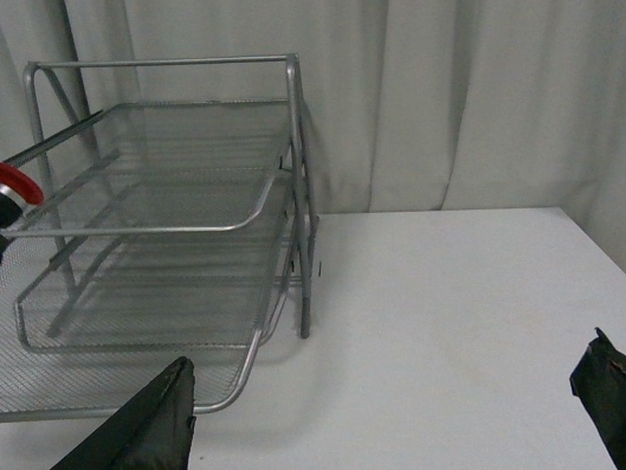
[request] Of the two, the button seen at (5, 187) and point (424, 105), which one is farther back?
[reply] That would be point (424, 105).
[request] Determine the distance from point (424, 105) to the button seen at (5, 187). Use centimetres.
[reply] That's roughly 49.6 cm.
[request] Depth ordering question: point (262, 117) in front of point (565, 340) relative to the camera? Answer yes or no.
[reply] no
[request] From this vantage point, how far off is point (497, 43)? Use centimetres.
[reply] About 58.9 cm from the camera.
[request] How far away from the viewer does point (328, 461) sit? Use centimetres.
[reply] It's about 36.7 cm away.
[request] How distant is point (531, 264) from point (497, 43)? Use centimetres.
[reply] Roughly 28.3 cm in a straight line.
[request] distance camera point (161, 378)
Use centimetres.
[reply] Close to 8.9 cm.
